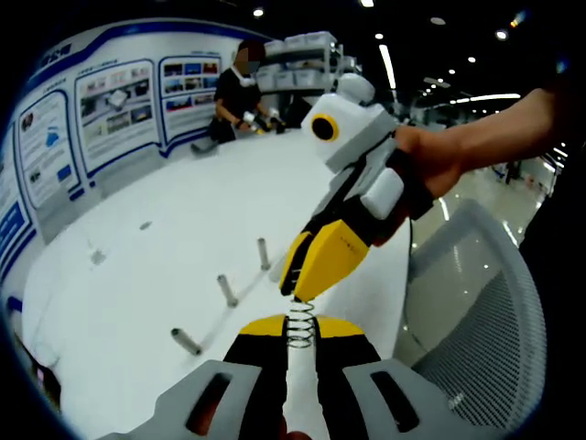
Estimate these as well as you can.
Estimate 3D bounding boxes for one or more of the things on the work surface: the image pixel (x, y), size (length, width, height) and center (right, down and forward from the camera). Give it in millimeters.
1. metal cylinder: [179, 335]; [18, 9, 57]; [-121, 140, 166] mm
2. metal cylinder: [232, 302]; [14, 6, 57]; [-84, 96, 231] mm
3. metal cylinder: [265, 265]; [13, 7, 56]; [-44, 55, 291] mm

